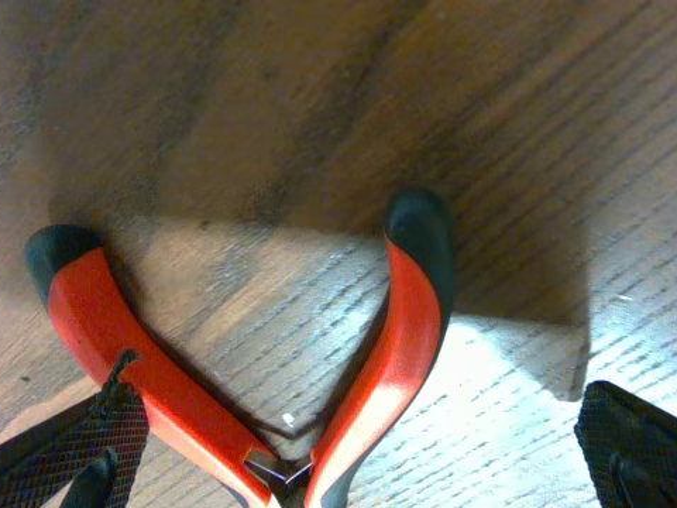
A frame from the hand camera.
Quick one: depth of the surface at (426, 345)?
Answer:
8.5 centimetres
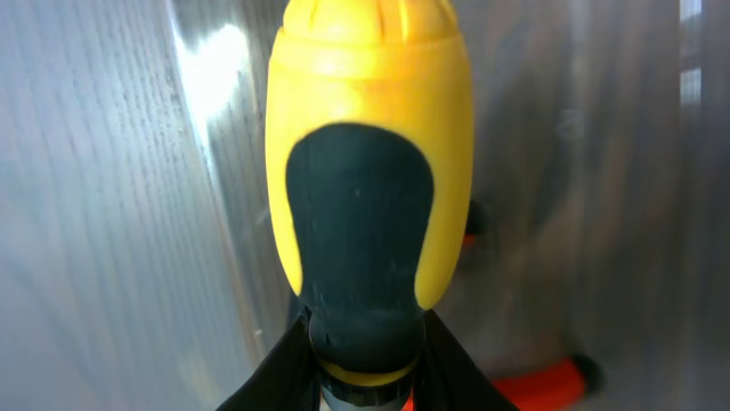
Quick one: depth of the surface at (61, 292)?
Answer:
16.0 centimetres
